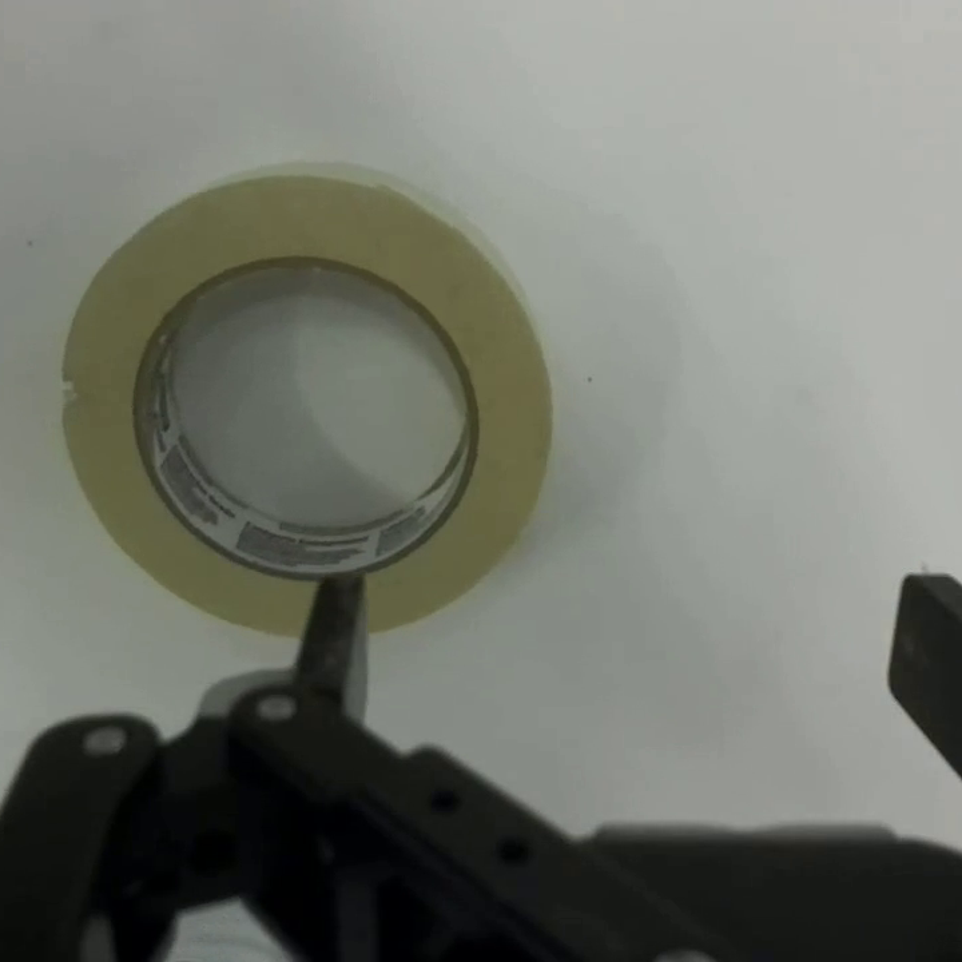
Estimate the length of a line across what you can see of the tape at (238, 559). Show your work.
Physical span ≈ 11.3 cm
Opposite edges: (66, 404), (549, 404)
Span in the image = 549 − 66 = 483 px
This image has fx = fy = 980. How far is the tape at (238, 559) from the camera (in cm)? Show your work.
Depth = focal length × physical span ÷ span in the image = 980 × 11.3 ÷ 483 = 22.9 cm
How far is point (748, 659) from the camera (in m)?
0.28
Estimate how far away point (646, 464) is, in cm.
25.8
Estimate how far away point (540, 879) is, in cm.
8.2
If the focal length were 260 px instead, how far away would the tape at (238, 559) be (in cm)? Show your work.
Depth = focal length × physical span ÷ span in the image = 260 × 11.3 ÷ 483 = 6.1 cm
